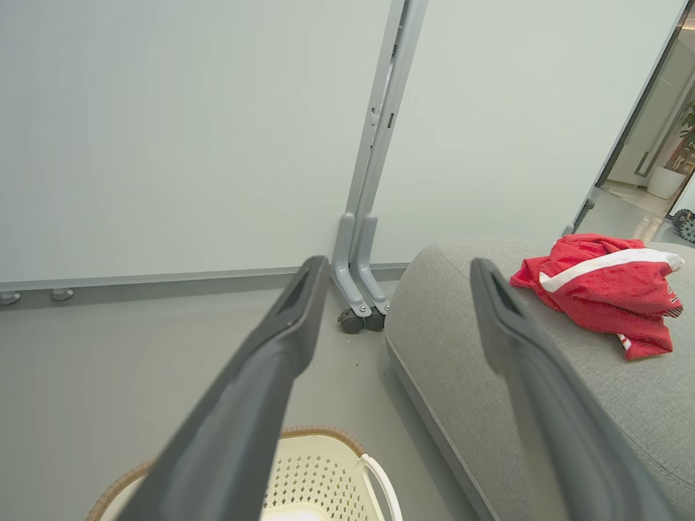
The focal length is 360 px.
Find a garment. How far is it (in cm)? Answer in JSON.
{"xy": [596, 279], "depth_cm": 41.8}
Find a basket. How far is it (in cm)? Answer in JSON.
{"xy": [319, 485], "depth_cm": 49.0}
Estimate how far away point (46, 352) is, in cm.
59.9
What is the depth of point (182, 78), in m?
0.595
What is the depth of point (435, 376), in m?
0.566
